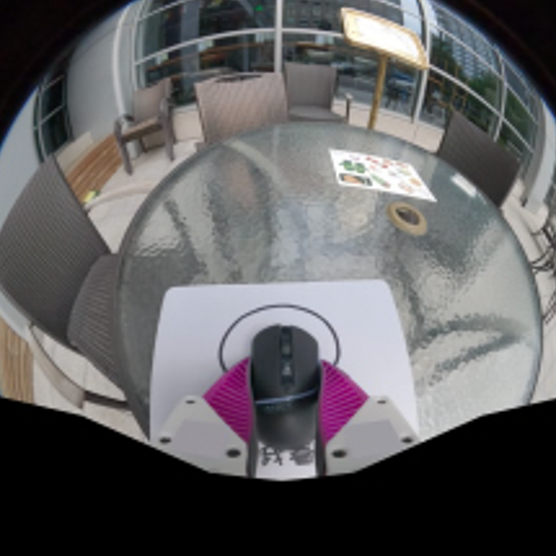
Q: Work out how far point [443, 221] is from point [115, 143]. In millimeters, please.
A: 3203 mm.
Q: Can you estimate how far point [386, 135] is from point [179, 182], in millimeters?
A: 616 mm.
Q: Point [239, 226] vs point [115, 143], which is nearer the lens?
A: Point [239, 226].
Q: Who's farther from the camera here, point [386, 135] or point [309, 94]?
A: Point [309, 94].
